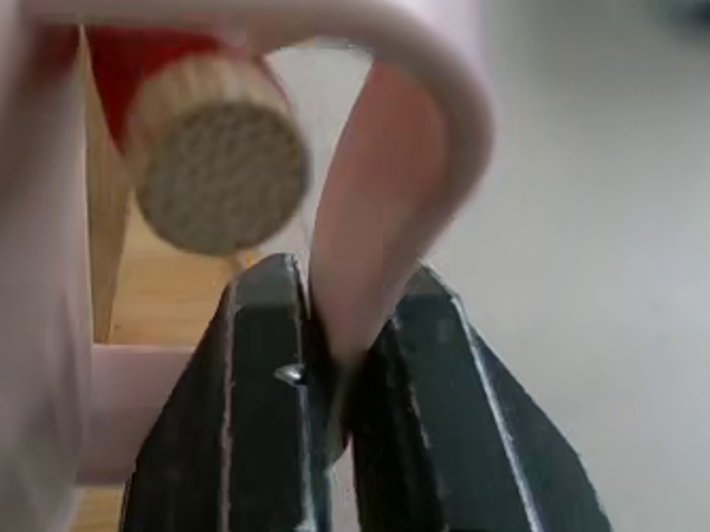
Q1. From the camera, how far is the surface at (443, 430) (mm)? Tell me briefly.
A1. About 67 mm.

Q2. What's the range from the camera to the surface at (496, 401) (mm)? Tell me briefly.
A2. About 71 mm from the camera.

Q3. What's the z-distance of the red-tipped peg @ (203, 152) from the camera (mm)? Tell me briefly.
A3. It's 56 mm away.

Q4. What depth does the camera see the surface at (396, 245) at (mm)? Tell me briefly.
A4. The surface at (396, 245) sits about 68 mm away.

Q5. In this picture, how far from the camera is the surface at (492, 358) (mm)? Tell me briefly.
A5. Approximately 74 mm.

